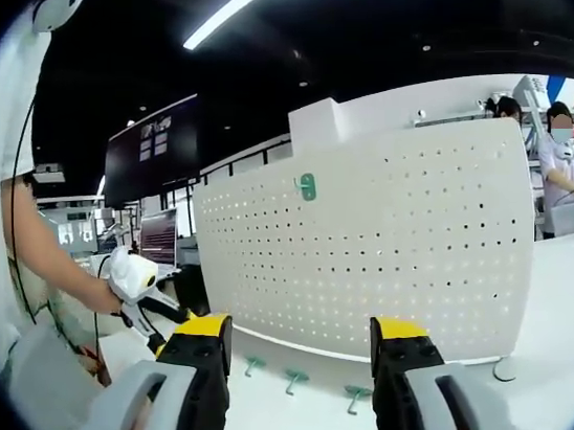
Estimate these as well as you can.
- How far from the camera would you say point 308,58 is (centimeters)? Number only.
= 207.6
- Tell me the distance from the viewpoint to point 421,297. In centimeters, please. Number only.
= 26.0
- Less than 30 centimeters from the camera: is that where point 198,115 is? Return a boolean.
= False
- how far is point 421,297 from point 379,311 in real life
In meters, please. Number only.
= 0.070
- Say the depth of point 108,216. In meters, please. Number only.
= 4.282
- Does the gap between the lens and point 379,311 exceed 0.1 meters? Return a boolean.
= True
